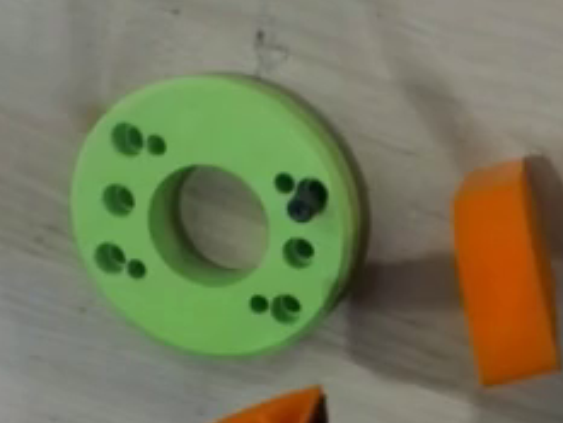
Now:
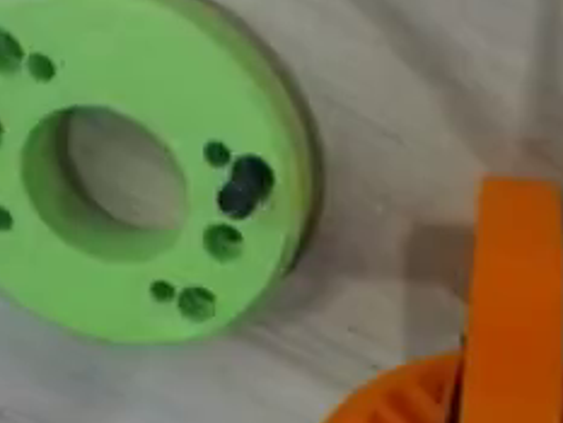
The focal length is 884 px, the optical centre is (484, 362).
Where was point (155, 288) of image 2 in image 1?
[254, 302]
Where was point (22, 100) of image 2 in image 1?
[145, 172]
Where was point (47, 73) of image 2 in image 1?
[160, 148]
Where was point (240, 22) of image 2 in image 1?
[288, 93]
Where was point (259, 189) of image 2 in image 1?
[317, 199]
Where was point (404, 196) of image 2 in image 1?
[429, 200]
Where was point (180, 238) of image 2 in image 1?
[266, 255]
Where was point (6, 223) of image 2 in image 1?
[141, 272]
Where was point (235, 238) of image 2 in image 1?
[307, 250]
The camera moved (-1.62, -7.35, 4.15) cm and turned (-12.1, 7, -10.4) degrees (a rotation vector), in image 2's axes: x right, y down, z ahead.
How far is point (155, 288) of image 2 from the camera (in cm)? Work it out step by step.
Same point in image 1: (254, 302)
Lens distortion: small
Without the rotation = (254, 302) rotated by (12.1, -7, 10.4) degrees = (155, 48)
Parallax in y = 48 - 288 = -240 px
Pixels from centre = 48 - 362 = -314 px
Depth = (focal length · move down - pixels from centre · move ahead) / parallax = (884 · (-7.35) - (-314) · 4.15) / (-240) = (-6497.4 - (-1303.1)) / (-240) = -5194.3 / (-240) = 21.6 cm
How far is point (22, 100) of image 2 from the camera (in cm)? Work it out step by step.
Same point in image 1: (145, 172)
Lens distortion: small
Without the rotation = (145, 172) rotated by (12.1, -7, 10.4) degrees = (45, -132)
Parallax in y = -132 - 100 = -232 px
Pixels from centre = -132 - 362 = -494 px
Depth = (focal length · move down - pixels from centre · move ahead) / parallax = (884 · (-7.35) - (-494) · 4.15) / (-232) = (-6497.4 - (-2050.1)) / (-232) = -4447.3 / (-232) = 19.2 cm
